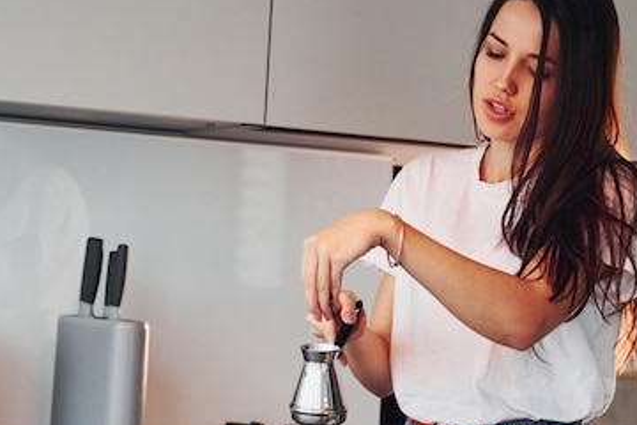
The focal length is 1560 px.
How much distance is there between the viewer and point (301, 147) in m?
2.76

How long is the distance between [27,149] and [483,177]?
0.81m

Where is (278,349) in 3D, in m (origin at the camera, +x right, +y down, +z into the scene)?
(-0.07, 0.24, 2.67)

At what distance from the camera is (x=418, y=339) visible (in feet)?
6.54

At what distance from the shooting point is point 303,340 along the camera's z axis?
8.85ft

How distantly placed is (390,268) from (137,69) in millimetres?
598

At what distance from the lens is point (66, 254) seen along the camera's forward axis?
251cm

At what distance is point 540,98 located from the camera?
76.1 inches

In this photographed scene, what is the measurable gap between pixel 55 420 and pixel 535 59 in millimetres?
954

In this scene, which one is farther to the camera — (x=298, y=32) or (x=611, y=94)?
(x=298, y=32)

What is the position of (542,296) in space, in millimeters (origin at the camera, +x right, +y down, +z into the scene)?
(252, 95, 1770)

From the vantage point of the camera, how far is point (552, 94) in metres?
1.95

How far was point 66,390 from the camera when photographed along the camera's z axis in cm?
238

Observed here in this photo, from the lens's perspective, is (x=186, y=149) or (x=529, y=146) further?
(x=186, y=149)

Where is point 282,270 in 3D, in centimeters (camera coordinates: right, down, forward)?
(-6, 10, 269)

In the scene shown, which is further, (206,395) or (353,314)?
(206,395)

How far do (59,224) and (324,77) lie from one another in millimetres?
489

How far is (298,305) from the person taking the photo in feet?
8.84

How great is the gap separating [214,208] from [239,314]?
0.19m

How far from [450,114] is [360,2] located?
9.9 inches

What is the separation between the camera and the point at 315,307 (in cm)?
170
